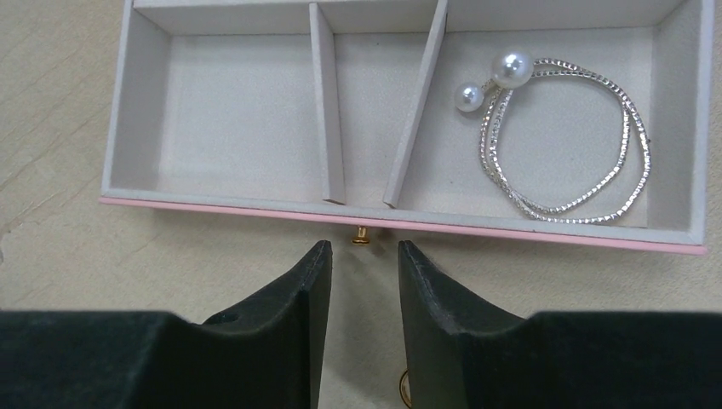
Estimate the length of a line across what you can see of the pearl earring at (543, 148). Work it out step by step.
Actual size ≈ 5.7 cm
Opposite edges: (501, 188), (613, 83)
Size in the image = √((613 − 501)² + (188 − 83)²) = 154 px
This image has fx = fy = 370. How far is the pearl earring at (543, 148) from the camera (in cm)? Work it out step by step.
Depth = focal length × actual size ÷ size in the image = 370 × 5.7 ÷ 154 = 13.7 cm
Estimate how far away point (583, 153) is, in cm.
14.2
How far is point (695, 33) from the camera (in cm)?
11.8
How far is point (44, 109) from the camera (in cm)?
20.0
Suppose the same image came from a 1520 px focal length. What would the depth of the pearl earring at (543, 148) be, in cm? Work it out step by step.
Depth = focal length × actual size ÷ size in the image = 1520 × 5.7 ÷ 154 = 56.3 cm
